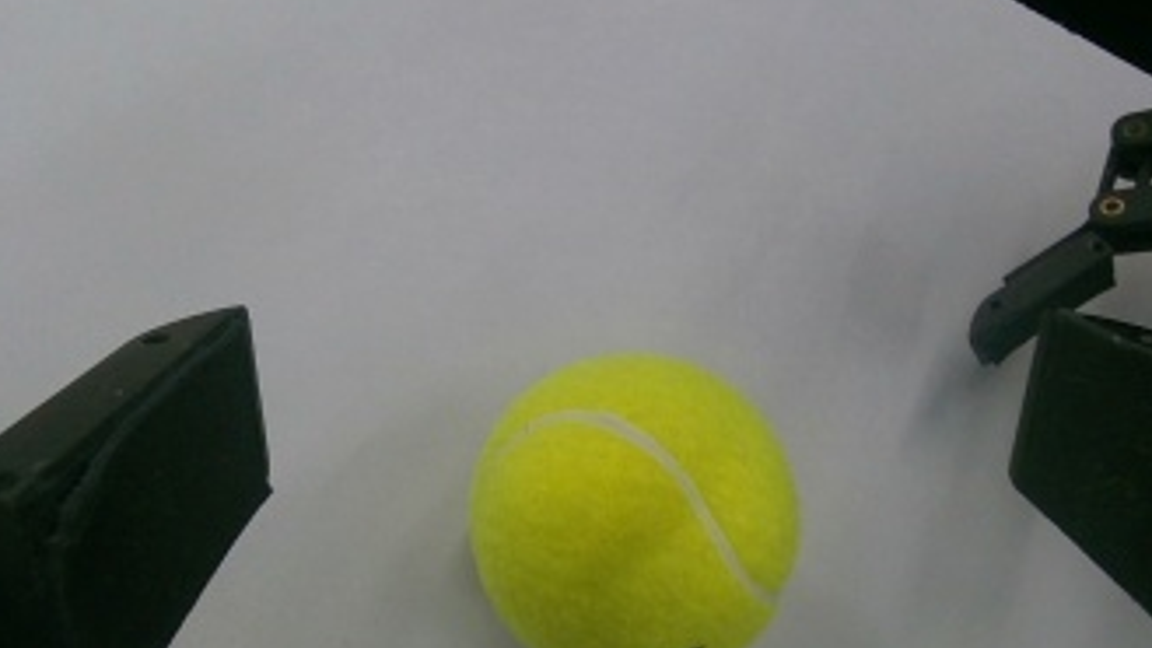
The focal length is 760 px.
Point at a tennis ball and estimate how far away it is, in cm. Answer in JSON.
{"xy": [632, 523], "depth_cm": 12.7}
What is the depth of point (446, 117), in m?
0.238
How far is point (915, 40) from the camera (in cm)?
30.5
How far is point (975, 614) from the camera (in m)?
0.200
